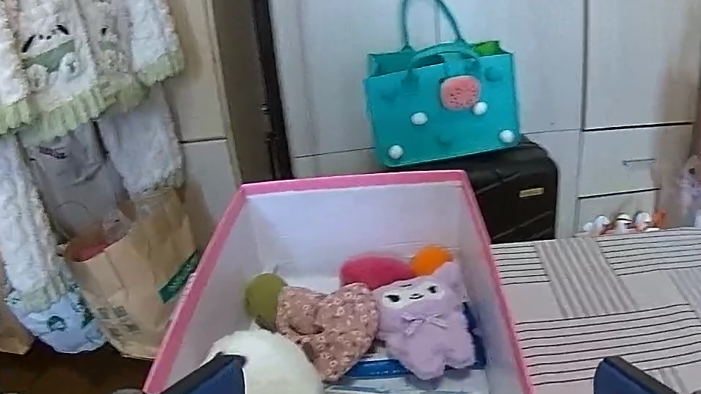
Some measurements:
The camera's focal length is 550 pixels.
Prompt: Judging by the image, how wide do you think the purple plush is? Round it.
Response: 7 cm.

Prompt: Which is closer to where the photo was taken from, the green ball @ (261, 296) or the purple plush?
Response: The purple plush.

